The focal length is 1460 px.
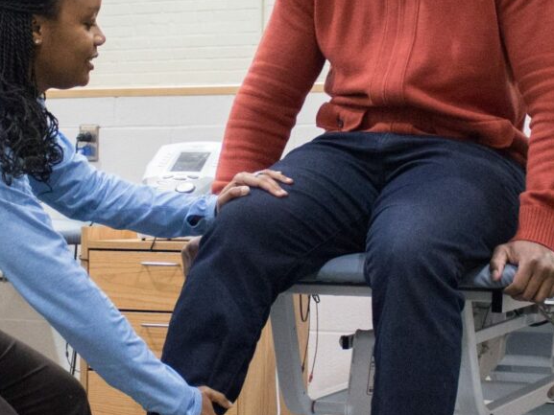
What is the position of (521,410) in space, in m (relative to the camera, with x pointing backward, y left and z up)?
(-2.67, -0.44, -0.37)

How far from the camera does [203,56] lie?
23.2ft

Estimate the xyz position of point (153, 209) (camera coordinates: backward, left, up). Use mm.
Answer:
(-2455, 210, -3)

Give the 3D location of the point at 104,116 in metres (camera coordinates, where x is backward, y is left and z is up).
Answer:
(-4.25, 0.51, 0.27)

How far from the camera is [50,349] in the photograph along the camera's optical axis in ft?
14.4

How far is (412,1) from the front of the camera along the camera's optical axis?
256 centimetres

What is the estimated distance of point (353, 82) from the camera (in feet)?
8.49

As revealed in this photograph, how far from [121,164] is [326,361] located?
82 centimetres

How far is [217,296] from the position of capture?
225 cm

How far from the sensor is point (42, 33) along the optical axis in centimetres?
220

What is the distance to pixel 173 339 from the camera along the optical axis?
2262 mm

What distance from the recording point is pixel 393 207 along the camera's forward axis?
2.35 metres

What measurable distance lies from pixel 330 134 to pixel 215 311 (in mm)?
499

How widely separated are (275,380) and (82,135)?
101 centimetres

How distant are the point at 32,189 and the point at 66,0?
0.30 m

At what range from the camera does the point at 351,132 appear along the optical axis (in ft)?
8.48

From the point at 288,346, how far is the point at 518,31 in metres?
0.68

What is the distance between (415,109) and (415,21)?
15 cm
